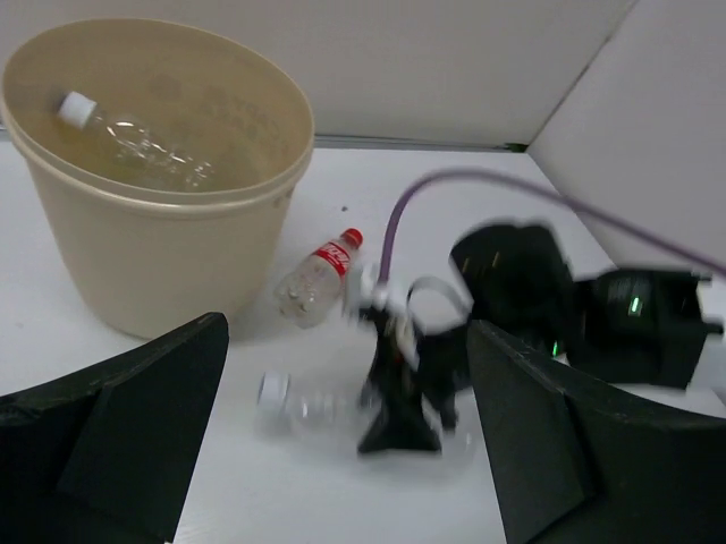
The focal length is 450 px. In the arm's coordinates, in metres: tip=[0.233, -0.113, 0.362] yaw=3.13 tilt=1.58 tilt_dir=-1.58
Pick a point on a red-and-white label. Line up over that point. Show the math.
Red-and-white label: at (331, 252)
Where the gripper would land: (232, 525)
Offset right in the image ≈ 0.058 m
Offset up in the image ≈ 0.299 m
Image right, in the arm's axes = (cos(yaw), sin(yaw)) = (cos(3.13), sin(3.13)) = (-1.000, 0.012)
Image up, in the arm's axes = (-sin(yaw), cos(yaw)) = (-0.012, -1.000)
Move = offset right · image right + offset up · image up = 0.058 · (-1.000, 0.012) + 0.299 · (-0.012, -1.000) = (-0.062, -0.298) m
Goal = tip + move = (0.233, -0.113) + (-0.062, -0.298) = (0.171, -0.411) m
Length of the move = √((-0.062)² + (-0.298)²) = 0.304 m
Lined up before moving (within 0.02 m)? 0.304 ≥ 0.02, so no
